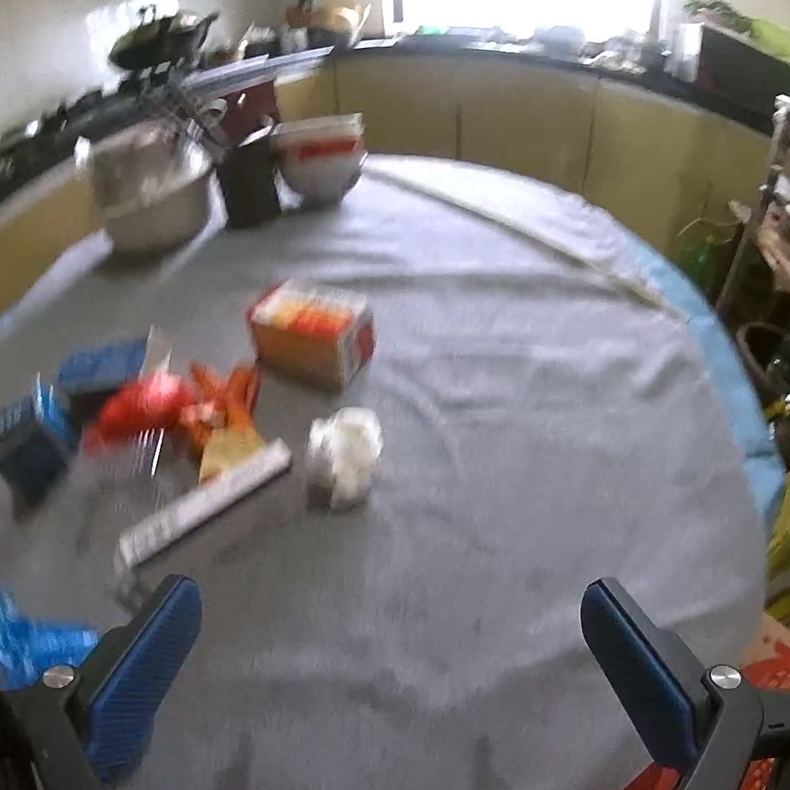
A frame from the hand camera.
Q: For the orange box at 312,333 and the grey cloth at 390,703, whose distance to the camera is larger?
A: the orange box
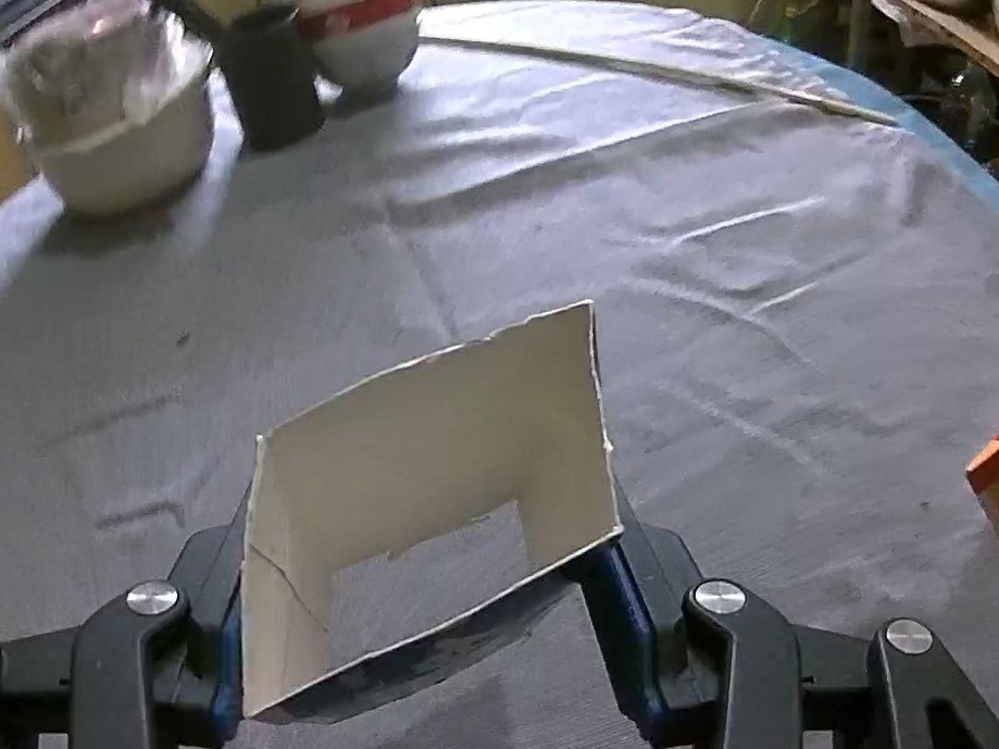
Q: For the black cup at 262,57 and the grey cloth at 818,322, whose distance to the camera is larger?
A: the black cup
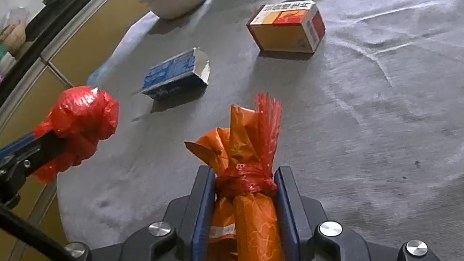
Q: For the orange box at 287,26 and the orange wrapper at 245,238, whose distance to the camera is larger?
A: the orange box
